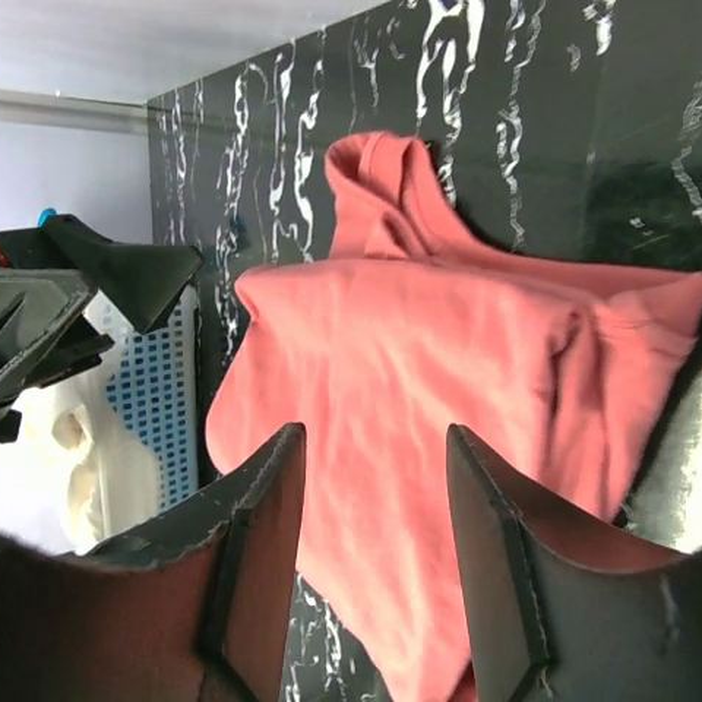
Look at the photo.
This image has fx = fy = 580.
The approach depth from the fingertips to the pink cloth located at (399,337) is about 8.4 cm.
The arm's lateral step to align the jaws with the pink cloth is 1.0 cm right.
